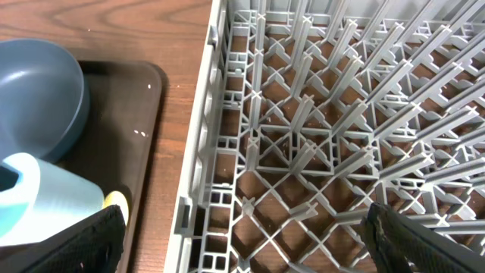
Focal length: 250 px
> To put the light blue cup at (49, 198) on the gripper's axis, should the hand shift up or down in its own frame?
down
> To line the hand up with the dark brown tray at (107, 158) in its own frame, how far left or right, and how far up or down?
left: 17.3 centimetres, down: 8.8 centimetres
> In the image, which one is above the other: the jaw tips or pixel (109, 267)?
the jaw tips
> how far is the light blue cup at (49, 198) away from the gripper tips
20.8 centimetres
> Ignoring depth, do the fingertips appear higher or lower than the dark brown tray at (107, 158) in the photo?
lower
